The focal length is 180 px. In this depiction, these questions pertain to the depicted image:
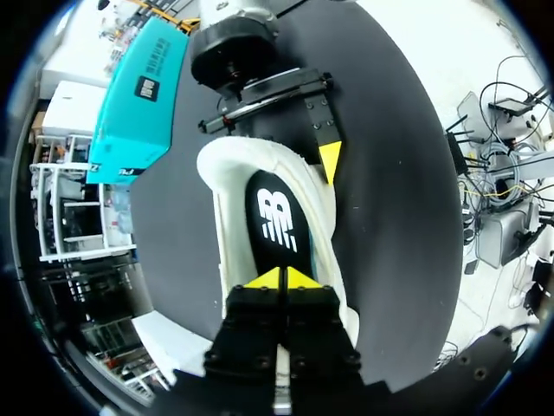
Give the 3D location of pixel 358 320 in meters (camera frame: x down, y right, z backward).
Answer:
(0.132, 0.089, -0.164)

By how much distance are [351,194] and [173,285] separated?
1.272 feet

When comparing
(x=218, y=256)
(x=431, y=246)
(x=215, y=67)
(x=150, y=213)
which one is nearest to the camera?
(x=215, y=67)

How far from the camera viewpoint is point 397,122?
5.80 inches

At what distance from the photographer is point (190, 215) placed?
0.275m

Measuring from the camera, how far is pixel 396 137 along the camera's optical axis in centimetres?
15.0

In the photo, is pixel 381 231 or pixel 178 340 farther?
pixel 178 340

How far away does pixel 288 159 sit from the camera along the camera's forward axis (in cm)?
11.6

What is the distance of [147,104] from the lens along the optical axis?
0.792 ft

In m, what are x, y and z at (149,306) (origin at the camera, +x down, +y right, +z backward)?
(1.720, -2.216, -2.109)

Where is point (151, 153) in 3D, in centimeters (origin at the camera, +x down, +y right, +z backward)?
(-10.2, -26.1, -29.2)

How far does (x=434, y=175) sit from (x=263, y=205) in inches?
6.87

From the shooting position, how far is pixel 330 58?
171 mm

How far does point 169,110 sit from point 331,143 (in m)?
0.344

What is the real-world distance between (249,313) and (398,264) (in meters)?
0.157

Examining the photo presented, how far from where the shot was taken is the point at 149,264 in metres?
0.373

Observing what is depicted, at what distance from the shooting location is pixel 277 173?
0.360 feet

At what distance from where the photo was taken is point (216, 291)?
0.259m

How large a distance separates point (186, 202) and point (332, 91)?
0.273 meters

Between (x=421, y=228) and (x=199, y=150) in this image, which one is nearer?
(x=421, y=228)

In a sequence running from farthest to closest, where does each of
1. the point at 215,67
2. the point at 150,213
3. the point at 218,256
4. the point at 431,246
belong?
the point at 150,213, the point at 218,256, the point at 431,246, the point at 215,67

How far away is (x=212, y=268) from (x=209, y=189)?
12.1 centimetres

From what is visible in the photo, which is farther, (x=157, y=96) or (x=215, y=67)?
(x=157, y=96)
